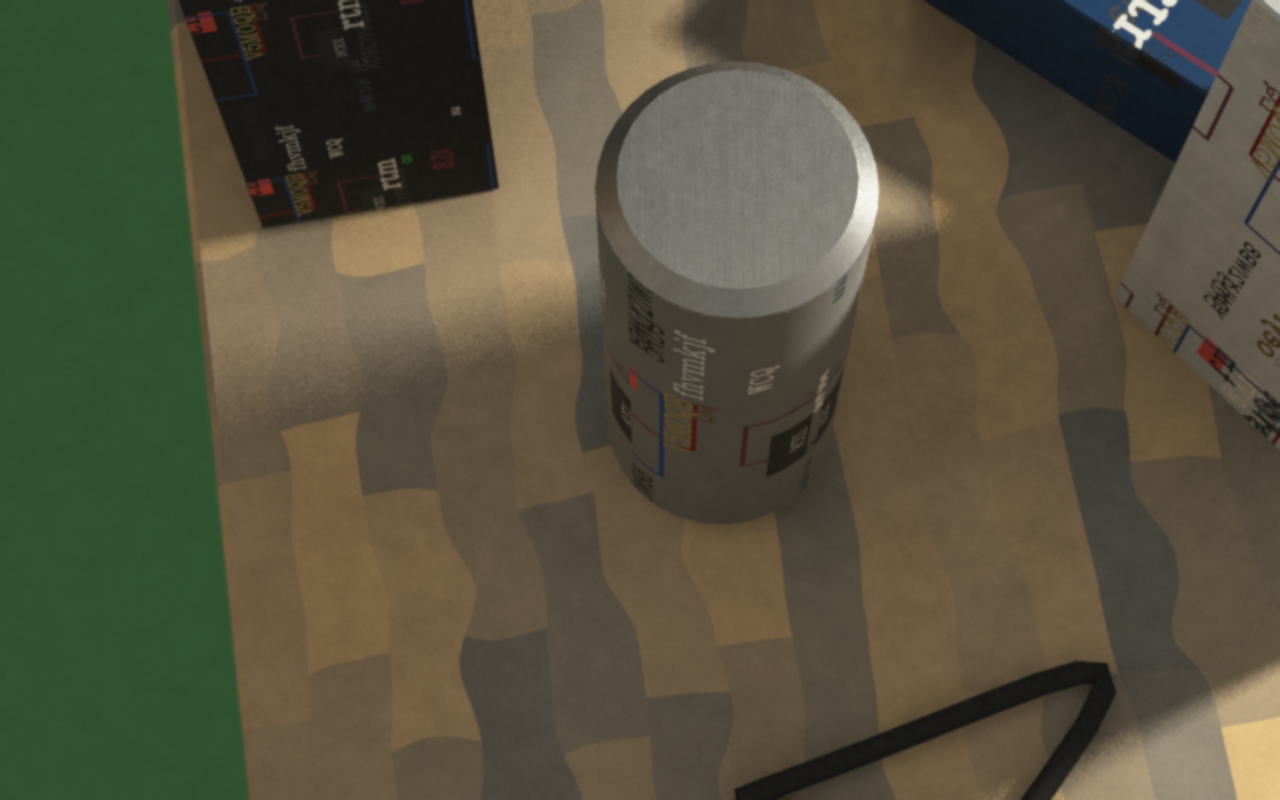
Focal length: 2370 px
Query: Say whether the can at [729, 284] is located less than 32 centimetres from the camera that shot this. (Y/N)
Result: N.
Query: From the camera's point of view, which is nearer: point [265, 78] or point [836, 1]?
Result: point [265, 78]
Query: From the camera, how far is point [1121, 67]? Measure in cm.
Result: 56.8
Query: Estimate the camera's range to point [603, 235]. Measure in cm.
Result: 44.1
